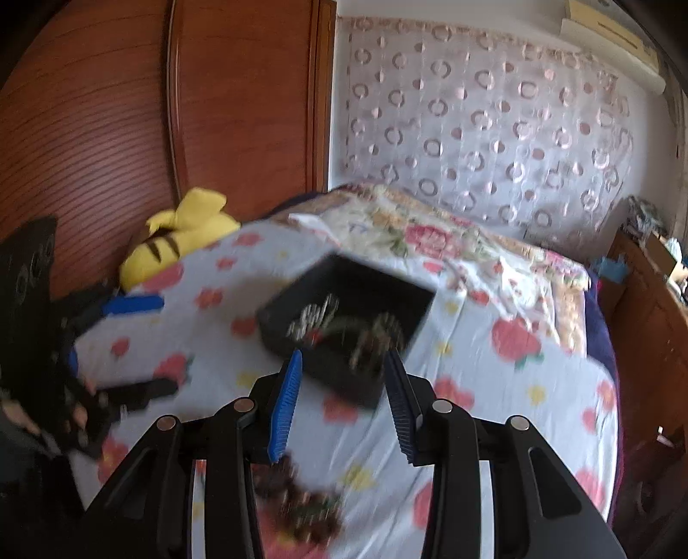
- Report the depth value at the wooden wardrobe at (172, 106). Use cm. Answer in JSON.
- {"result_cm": 53.3}
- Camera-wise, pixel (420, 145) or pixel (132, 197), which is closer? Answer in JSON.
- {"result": "pixel (132, 197)"}
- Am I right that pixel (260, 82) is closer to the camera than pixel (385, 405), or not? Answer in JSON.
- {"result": false}
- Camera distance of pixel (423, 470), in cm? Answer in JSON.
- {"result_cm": 17.0}
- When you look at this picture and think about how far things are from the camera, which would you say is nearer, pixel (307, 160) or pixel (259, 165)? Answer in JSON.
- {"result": "pixel (259, 165)"}
